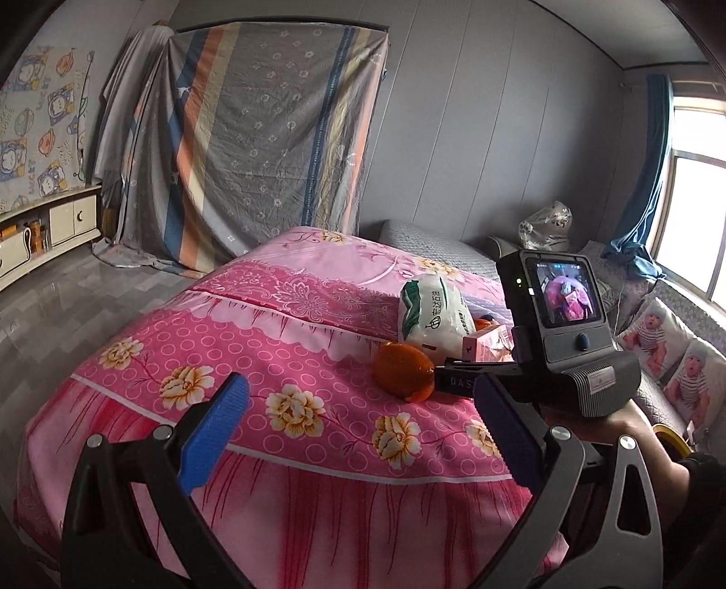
**Question:** For this image, determine the depth of the spot at x=374, y=219.
**Answer:** 77.8 inches.

**Question:** Can you estimate how far the spot at x=591, y=349 is from the spot at x=454, y=423?
**Answer:** 5.4 inches.

**Question:** What's the depth of the spot at x=487, y=207 in this frame?
**Answer:** 75.0 inches.

**Question:** How far is the spot at x=454, y=423 from where the picture was taken?
**Answer:** 8.7 inches.

